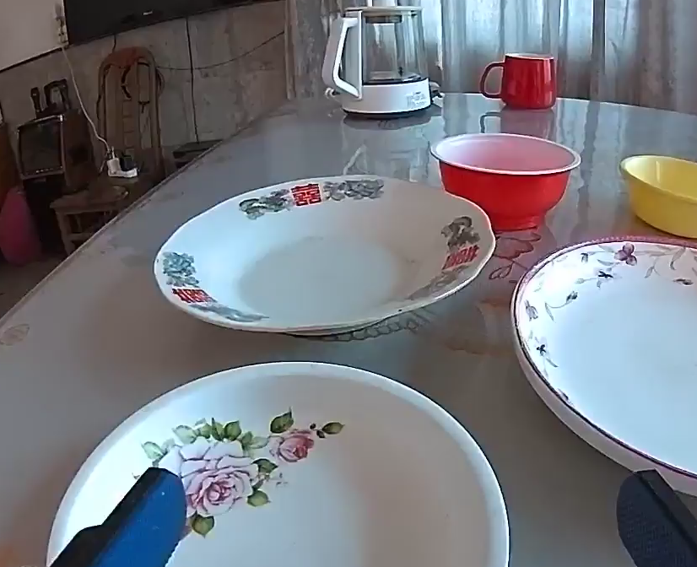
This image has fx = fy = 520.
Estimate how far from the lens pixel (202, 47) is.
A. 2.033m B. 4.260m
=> A
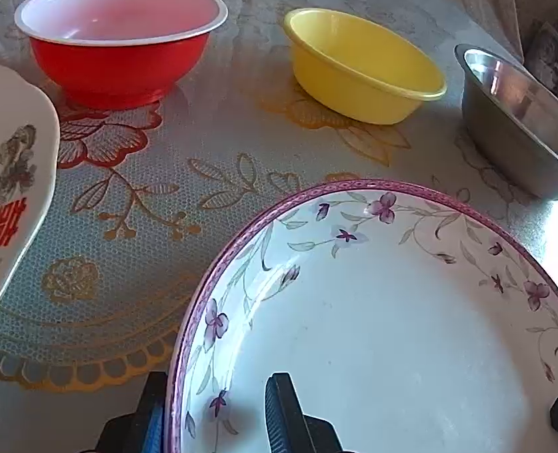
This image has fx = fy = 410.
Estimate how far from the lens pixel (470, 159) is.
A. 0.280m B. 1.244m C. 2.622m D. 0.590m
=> A
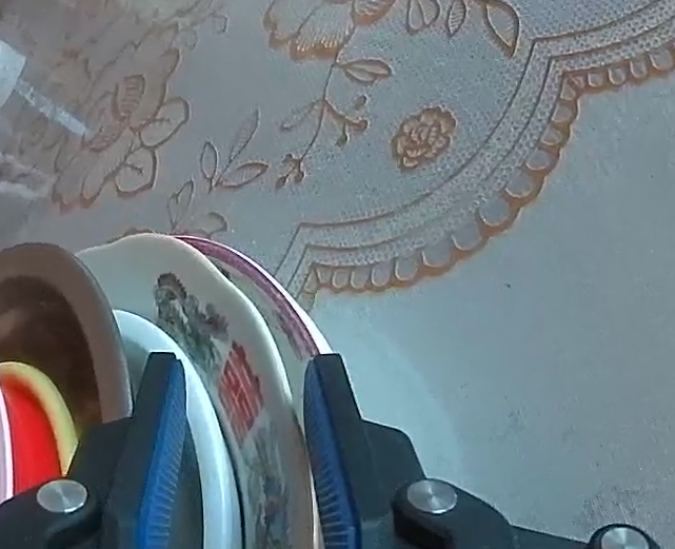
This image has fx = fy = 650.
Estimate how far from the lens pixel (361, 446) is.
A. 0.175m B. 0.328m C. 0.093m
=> C
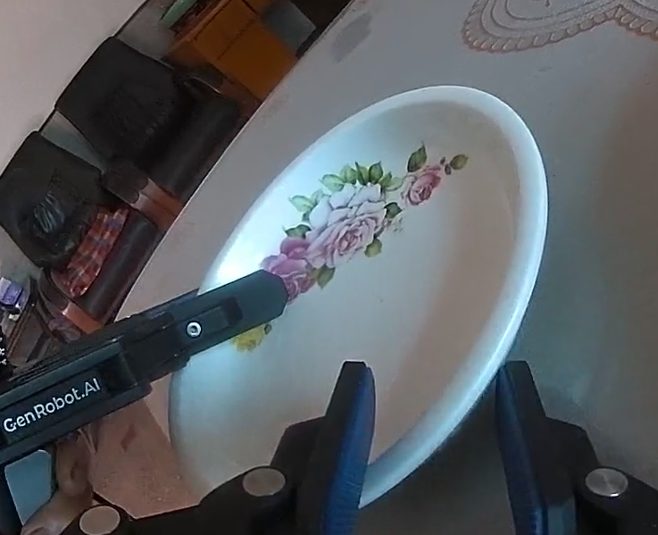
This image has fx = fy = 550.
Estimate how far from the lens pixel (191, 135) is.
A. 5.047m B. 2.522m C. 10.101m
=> B
